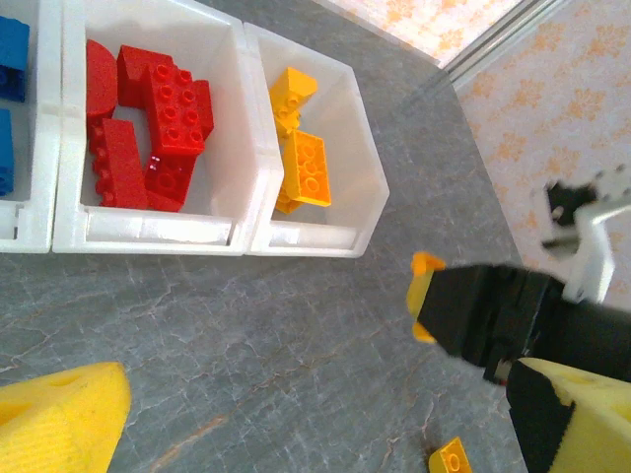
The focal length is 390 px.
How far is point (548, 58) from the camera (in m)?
0.65
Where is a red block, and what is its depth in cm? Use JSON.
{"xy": [116, 167], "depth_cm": 24.5}
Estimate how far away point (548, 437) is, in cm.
7.7
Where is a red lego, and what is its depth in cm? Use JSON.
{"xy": [102, 63], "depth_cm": 26.6}
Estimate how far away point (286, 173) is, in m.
0.32
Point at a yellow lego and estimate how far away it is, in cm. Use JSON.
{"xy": [306, 182], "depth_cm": 31.3}
